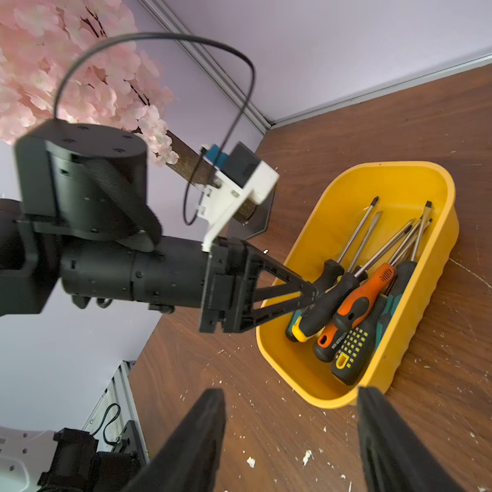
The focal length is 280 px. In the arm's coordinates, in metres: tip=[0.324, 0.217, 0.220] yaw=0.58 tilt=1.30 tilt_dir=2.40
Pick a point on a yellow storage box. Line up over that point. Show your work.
Yellow storage box: pixel (404, 183)
Going straight down, the gripper lands at: (459, 469)
Offset right in the picture ≈ 0.052 m, after correcting for the viewing angle (in raw pixels, the point is left of the landing spot)
Offset up in the picture ≈ 0.246 m
Picture right, in the arm's axes = (cos(yaw), sin(yaw)) = (cos(0.58), sin(0.58)) = (0.836, 0.548)
Picture up, in the arm's axes = (-sin(yaw), cos(yaw)) = (-0.548, 0.836)
Move = offset right × picture right + offset up × picture up = 0.052 × (0.836, 0.548) + 0.246 × (-0.548, 0.836) = (-0.091, 0.234) m
Goal = tip + move = (0.324, 0.217) + (-0.091, 0.234) = (0.233, 0.451) m
Length of the move = √((-0.091)² + 0.234²) = 0.251 m
Lined up to begin with (within 0.02 m)? 0.251 ≥ 0.02, so no
